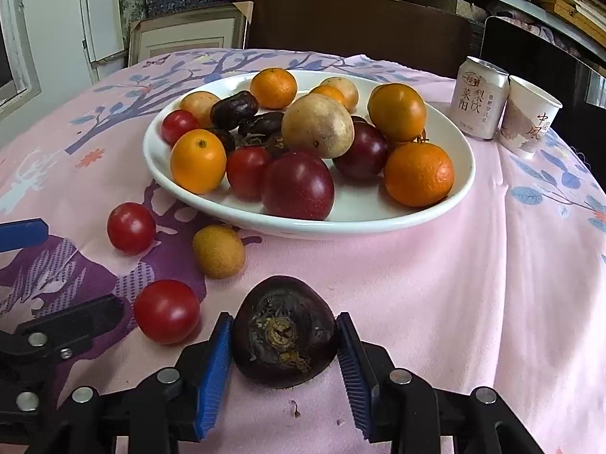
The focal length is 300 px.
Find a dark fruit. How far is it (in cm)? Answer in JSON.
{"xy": [285, 339], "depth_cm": 10.7}
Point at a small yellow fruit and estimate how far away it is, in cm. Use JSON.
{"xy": [218, 248], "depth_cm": 13.9}
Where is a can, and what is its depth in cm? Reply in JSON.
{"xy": [480, 94], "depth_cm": 24.0}
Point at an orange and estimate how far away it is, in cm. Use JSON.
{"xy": [197, 161], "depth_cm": 15.1}
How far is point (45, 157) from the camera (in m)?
0.255
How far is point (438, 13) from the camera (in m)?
0.680
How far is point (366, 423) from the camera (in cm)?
6.9
